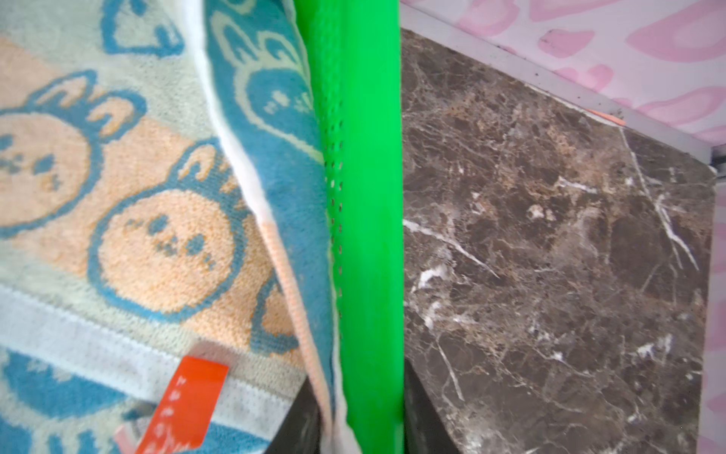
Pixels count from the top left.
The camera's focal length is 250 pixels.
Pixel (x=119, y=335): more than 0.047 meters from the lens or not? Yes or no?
yes
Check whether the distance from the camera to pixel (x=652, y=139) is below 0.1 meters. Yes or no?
no
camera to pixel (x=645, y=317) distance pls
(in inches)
Estimated at 9.0 inches.
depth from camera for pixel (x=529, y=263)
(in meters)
0.205 meters or so.
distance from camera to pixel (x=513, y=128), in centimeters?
Somewhere near 21.0 centimeters.
